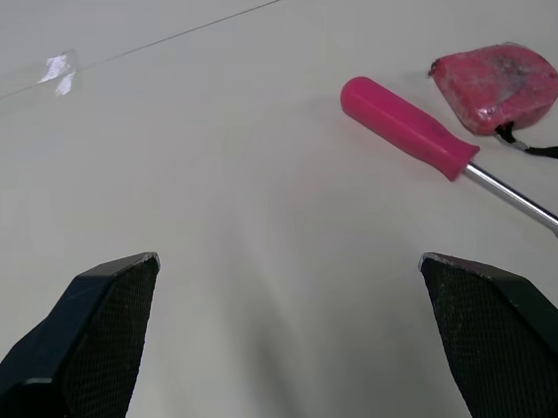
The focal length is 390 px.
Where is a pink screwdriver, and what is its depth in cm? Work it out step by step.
Position in the image: (409, 128)
Opposite edges: (447, 178), (469, 144)
Span in pixels = sqrt((469 - 447)^2 + (178 - 144)^2) = 40 px
Real span: about 2.1 cm
Distance = focal length * real span / span in pixels = 390 * 2.1 / 40 = 20.5 cm
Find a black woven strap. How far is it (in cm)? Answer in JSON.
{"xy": [554, 152], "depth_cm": 21.7}
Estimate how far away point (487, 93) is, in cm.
22.4
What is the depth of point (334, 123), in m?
0.24
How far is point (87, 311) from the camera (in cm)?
6.5
